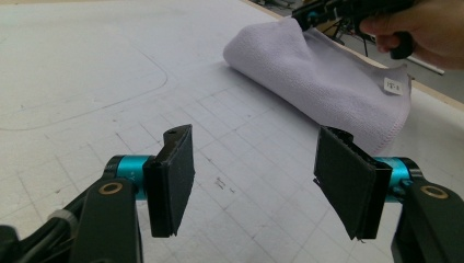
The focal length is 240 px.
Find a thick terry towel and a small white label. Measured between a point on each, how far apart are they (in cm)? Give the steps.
Thick terry towel: pixel (331, 84), depth ≈ 22.5 cm
Small white label: pixel (392, 86), depth ≈ 24.4 cm
Difference in the image plane ≈ 7.2 cm
Depth difference = 24.4 - 22.5 = 1.9 cm
Straight-line distance = √(difference in the image plane² + depth difference²) = √(7.2² + 1.9²) = 7.4 cm
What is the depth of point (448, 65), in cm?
25.7
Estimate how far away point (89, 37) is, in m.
0.27
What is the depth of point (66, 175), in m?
0.14
